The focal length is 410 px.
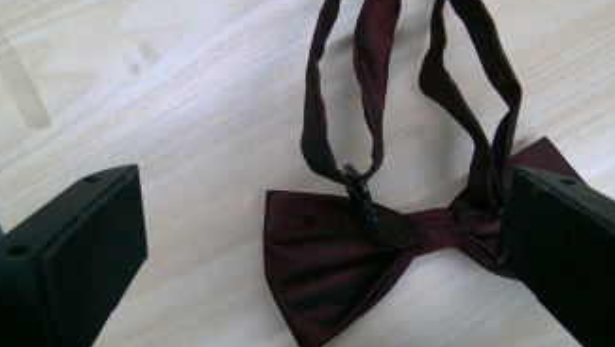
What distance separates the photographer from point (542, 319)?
0.518 ft

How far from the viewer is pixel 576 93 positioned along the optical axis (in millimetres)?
165

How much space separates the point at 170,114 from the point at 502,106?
0.132 m

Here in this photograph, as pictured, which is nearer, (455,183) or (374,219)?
(374,219)

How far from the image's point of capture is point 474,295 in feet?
0.519

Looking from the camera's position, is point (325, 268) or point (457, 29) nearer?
point (325, 268)

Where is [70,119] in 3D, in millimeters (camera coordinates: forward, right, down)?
(161, -95, -22)

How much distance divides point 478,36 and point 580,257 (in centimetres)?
9.5

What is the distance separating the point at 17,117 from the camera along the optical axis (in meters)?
0.161

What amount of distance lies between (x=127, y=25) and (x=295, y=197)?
0.097 m

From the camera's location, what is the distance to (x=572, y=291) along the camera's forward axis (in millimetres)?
77

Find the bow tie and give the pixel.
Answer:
(340, 249)

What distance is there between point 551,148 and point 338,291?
0.097m

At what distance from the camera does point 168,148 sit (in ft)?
0.527

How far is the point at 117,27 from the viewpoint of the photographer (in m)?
0.164

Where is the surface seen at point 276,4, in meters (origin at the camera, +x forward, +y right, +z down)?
(0.166, -0.013, -0.068)

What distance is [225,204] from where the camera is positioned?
0.159 m
